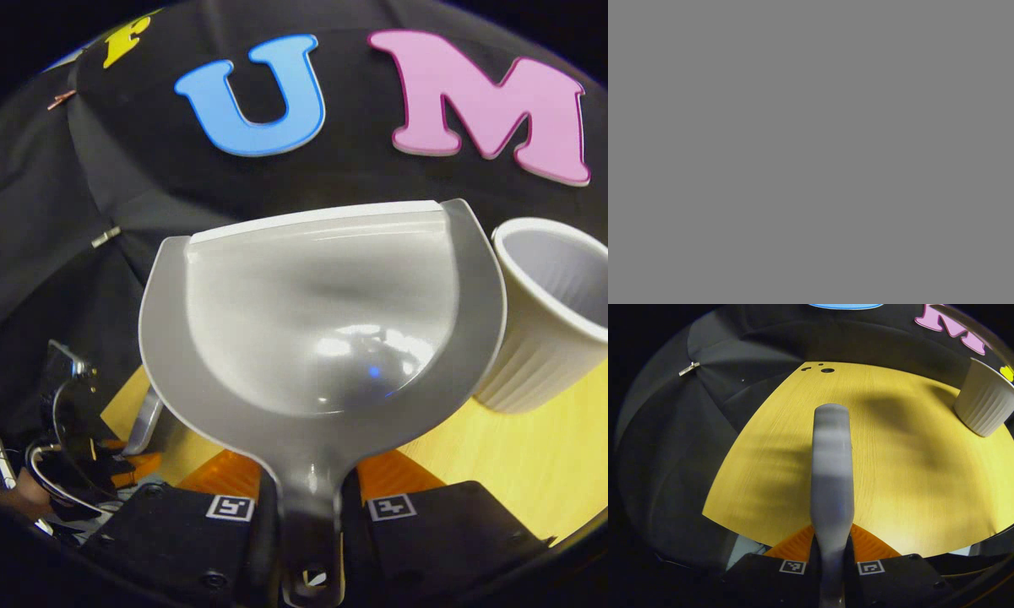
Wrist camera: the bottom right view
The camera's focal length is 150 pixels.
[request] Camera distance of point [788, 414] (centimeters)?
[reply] 33.8 cm
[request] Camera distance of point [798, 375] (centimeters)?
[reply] 46.8 cm
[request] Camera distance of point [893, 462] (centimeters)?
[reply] 23.4 cm
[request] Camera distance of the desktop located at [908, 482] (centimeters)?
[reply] 20.7 cm
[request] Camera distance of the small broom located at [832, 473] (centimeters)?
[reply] 10.9 cm
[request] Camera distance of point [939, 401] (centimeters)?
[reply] 31.5 cm
